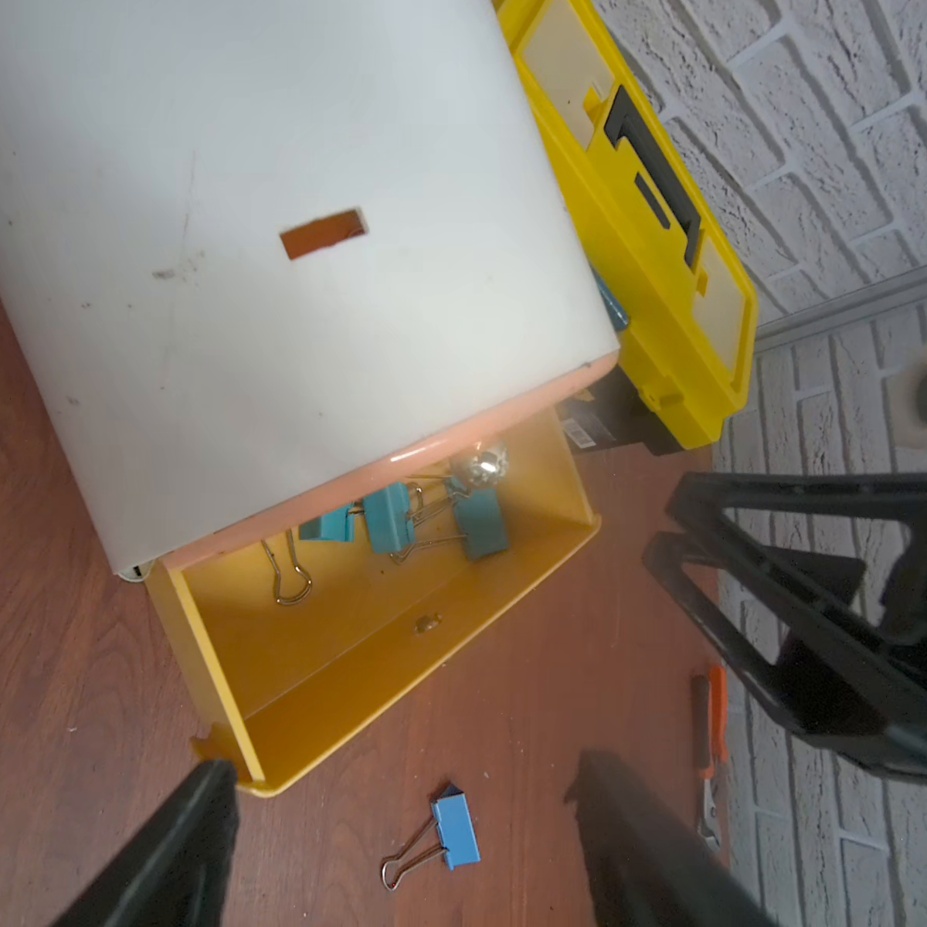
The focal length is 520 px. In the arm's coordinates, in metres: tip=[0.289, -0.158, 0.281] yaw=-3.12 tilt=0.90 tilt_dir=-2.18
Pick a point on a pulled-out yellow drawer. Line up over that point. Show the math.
Pulled-out yellow drawer: pixel (374, 639)
Spot straight below the gripper: (235, 694)
Error right in the picture ≈ 0.090 m
Error up in the picture ≈ 0.010 m
Picture right, in the arm's axes = (cos(yaw), sin(yaw)) = (cos(-3.12), sin(-3.12)) = (-1.000, -0.022)
Picture up, in the arm's axes = (-sin(yaw), cos(yaw)) = (0.022, -1.000)
Move = error right × picture right + error up × picture up = 0.090 × (-1.000, -0.022) + 0.010 × (0.022, -1.000) = (-0.090, -0.012) m
Goal = tip + move = (0.289, -0.158) + (-0.090, -0.012) = (0.199, -0.170) m
Length of the move = √((-0.090)² + (-0.012)²) = 0.091 m
Lined up already (within 0.02 m)? 0.091 ≥ 0.02, so no
